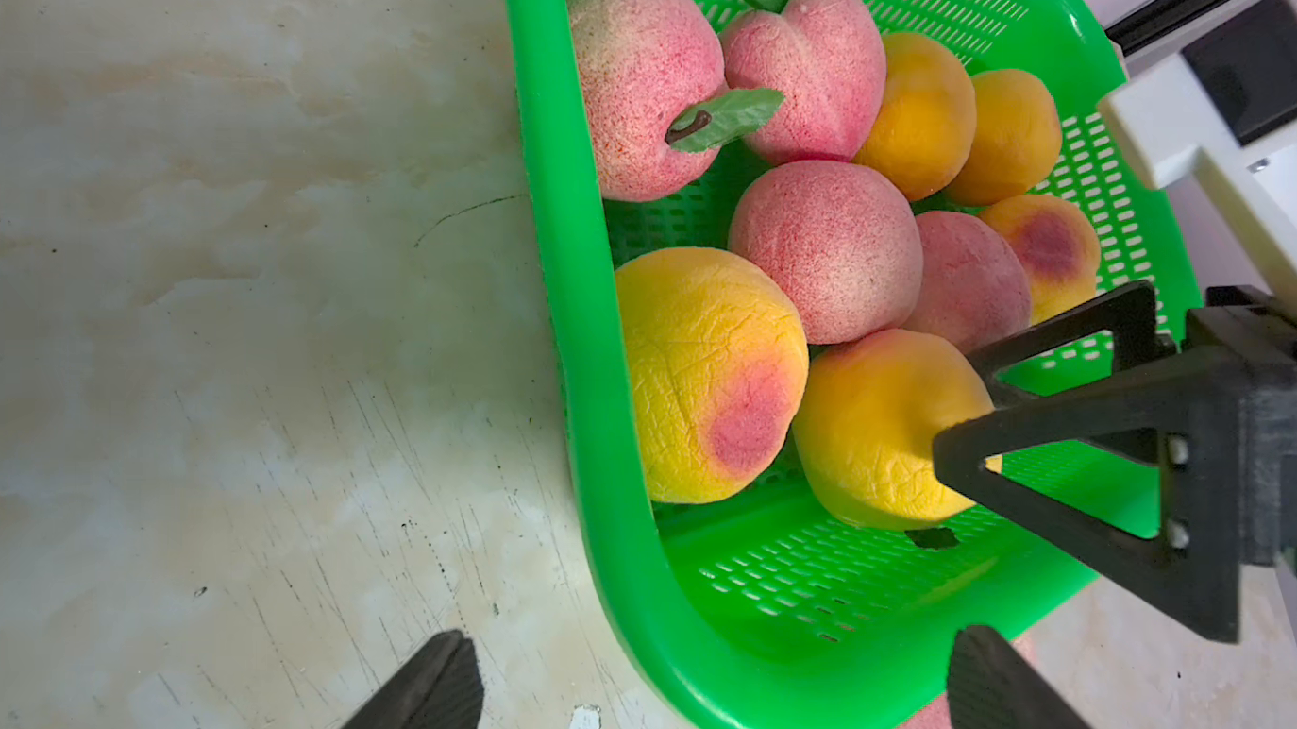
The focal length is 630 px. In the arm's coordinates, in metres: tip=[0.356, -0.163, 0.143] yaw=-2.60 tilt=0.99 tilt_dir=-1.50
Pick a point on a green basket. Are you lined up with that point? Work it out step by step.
Green basket: at (784, 620)
Going straight down, the gripper lands at: (600, 648)
Offset right in the image ≈ 0.068 m
Offset up in the image ≈ 0.001 m
Image right, in the arm's axes = (cos(yaw), sin(yaw)) = (cos(-2.60), sin(-2.60)) = (-0.857, -0.516)
Image up, in the arm's axes = (-sin(yaw), cos(yaw)) = (0.516, -0.857)
Move = offset right · image right + offset up · image up = 0.068 · (-0.857, -0.516) + 0.001 · (0.516, -0.857) = (-0.058, -0.036) m
Goal = tip + move = (0.356, -0.163) + (-0.058, -0.036) = (0.298, -0.199) m
Length of the move = √((-0.058)² + (-0.036)²) = 0.068 m
Lined up (within 0.02 m)? 0.068 ≥ 0.02, so no
